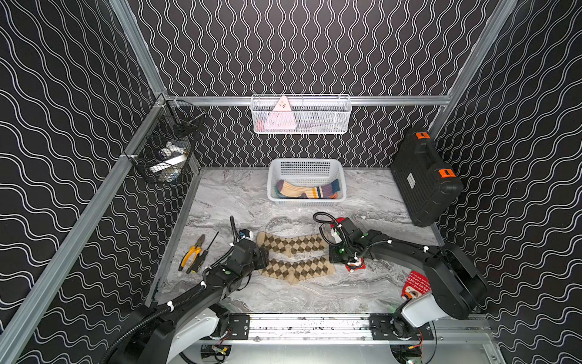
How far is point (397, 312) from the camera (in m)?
0.666
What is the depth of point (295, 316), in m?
0.788
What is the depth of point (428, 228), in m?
1.004
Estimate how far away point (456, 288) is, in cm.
44.7
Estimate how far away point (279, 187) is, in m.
1.071
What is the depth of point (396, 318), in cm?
68.5
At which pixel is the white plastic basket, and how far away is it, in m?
(295, 182), 1.158 m
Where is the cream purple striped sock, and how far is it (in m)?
(283, 188), 1.104 m
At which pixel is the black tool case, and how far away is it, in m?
(420, 180), 0.935 m
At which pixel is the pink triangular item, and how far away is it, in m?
(282, 117), 0.878 m
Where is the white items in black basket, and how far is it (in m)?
(169, 167), 0.744 m
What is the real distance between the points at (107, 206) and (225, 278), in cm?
38.1
